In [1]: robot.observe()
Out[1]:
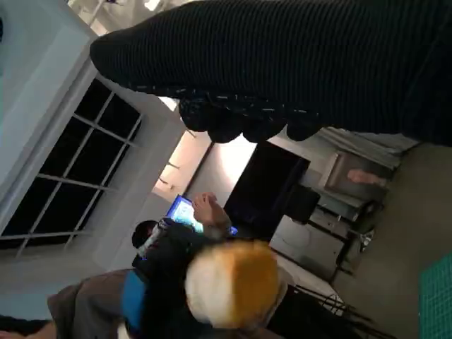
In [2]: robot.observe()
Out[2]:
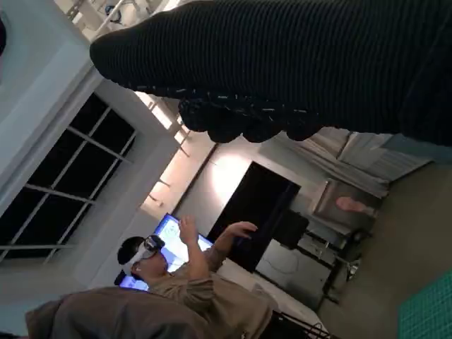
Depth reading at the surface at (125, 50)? Its depth is about 3 inches.
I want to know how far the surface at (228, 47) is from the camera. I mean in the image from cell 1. It's roughly 3 inches from the lens.
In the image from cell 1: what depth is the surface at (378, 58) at Looks like 2 inches.
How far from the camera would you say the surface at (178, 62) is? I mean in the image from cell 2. It's roughly 3 inches from the lens.
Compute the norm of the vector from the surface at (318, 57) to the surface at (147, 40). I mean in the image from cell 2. About 2 inches, straight-line.
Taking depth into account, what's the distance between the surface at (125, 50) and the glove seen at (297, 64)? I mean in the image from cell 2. The distance is about 2 inches.
